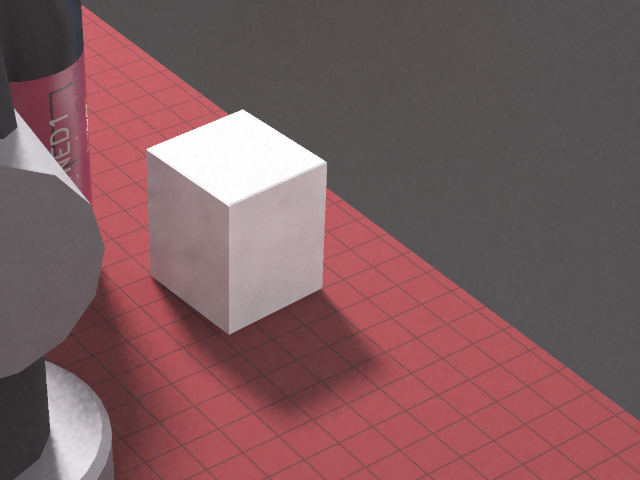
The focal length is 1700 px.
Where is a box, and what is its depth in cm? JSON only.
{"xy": [236, 219], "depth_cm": 80.9}
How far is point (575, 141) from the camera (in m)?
2.82
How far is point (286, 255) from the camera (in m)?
0.85
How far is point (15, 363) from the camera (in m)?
0.65
